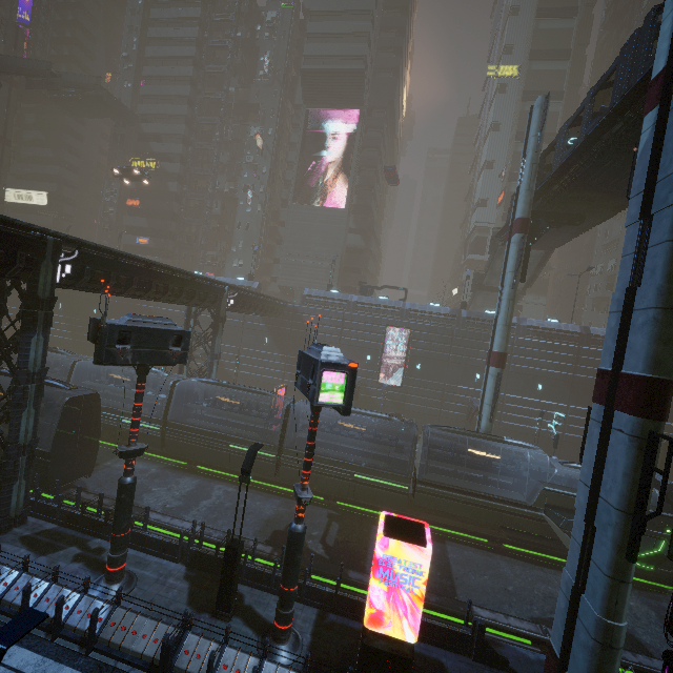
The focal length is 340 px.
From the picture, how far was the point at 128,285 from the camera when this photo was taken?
17.2 metres

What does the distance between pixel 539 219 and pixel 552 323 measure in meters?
16.1

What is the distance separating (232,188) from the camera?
178ft

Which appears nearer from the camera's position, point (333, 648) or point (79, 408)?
point (333, 648)

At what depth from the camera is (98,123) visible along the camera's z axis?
65.2m

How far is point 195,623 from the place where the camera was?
36.0 feet

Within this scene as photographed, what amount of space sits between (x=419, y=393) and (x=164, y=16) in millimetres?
69376

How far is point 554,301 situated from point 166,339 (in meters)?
74.8

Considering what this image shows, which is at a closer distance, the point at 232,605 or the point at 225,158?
the point at 232,605

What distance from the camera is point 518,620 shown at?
13.6 m

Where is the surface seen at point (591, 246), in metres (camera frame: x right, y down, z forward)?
(43.43, -15.31, 57.31)

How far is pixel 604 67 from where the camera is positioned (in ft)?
205

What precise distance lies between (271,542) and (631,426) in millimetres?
16002

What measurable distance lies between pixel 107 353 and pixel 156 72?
211 ft

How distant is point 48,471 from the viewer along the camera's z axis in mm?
16375

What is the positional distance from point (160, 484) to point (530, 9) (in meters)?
79.0

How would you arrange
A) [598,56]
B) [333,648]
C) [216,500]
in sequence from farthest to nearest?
[598,56] > [216,500] > [333,648]

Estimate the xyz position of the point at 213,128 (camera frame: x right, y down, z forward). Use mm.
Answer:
(-19989, -33887, 54906)

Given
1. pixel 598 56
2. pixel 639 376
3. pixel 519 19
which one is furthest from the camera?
pixel 598 56

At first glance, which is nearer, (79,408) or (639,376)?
(639,376)

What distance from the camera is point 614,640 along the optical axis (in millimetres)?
8859

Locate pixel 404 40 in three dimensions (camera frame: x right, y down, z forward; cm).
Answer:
(1027, -4481, 5094)

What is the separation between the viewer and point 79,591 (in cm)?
1038
